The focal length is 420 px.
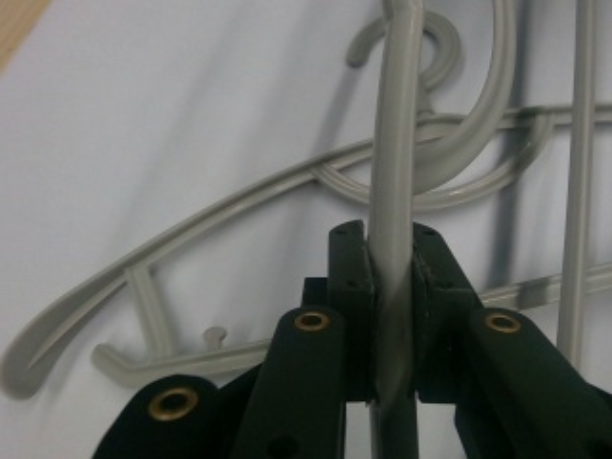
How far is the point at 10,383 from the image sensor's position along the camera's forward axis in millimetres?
208

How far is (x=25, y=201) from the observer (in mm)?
257

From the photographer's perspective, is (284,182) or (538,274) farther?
(284,182)

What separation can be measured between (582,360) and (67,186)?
0.917ft

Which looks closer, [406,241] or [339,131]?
[406,241]

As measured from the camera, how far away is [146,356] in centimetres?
20.3

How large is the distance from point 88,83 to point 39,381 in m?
0.185

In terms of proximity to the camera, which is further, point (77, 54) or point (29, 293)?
point (77, 54)

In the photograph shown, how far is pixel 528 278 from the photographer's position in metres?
0.172

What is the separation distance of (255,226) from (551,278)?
14.0 cm

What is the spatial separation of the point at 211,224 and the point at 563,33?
0.708 ft

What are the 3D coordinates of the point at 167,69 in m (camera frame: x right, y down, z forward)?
(-0.088, -0.102, 0.271)

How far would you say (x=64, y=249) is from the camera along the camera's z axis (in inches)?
9.36

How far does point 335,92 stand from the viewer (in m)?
0.234

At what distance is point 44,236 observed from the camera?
0.802ft

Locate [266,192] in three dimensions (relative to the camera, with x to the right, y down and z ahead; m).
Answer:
(-0.020, -0.019, 0.219)

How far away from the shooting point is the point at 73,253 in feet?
0.771
